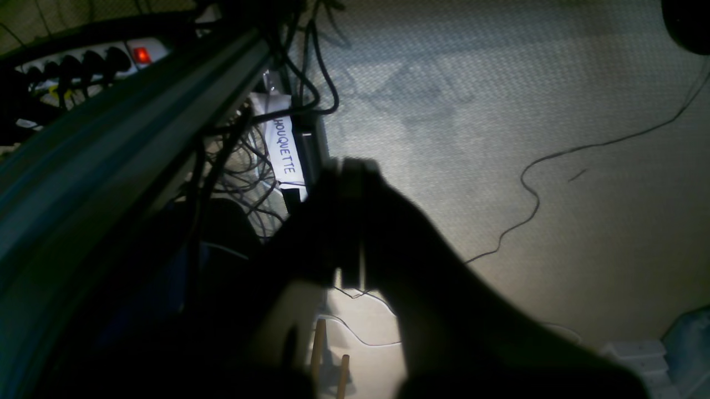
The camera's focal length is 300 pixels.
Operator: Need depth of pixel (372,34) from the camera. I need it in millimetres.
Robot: 548 millimetres
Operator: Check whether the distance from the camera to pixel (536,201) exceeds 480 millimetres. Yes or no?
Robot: yes
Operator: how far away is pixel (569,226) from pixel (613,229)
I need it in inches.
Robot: 4.9 inches
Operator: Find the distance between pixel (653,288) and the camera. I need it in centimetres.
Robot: 96.3 centimetres
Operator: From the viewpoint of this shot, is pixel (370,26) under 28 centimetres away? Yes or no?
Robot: no
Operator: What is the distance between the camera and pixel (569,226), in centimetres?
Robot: 81.2 centimetres
